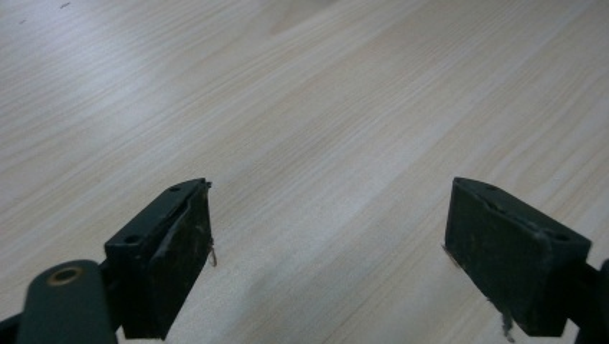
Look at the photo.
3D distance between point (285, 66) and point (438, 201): 122 mm.
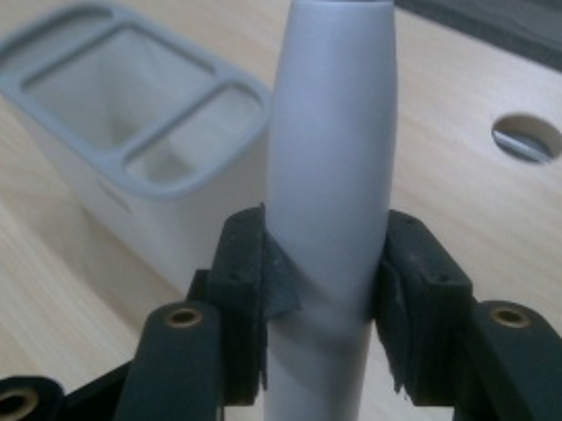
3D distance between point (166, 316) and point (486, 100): 346 mm.
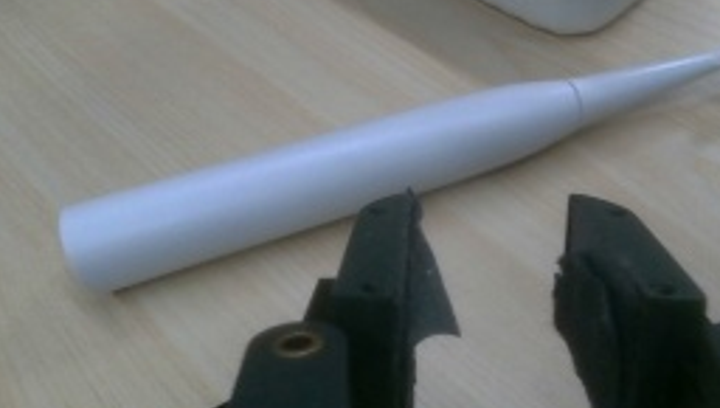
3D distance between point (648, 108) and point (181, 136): 160 mm.
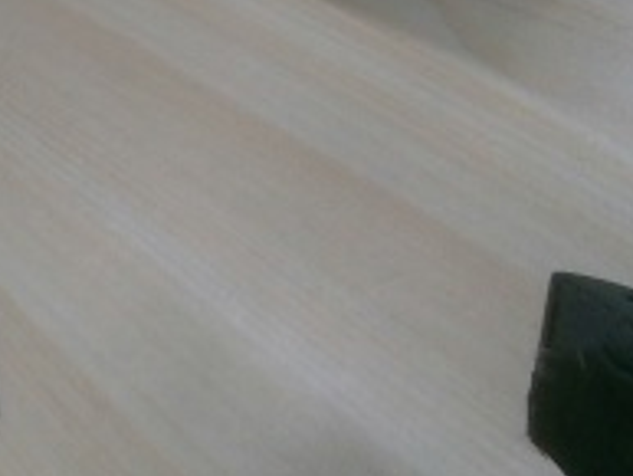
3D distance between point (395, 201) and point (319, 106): 37 mm.
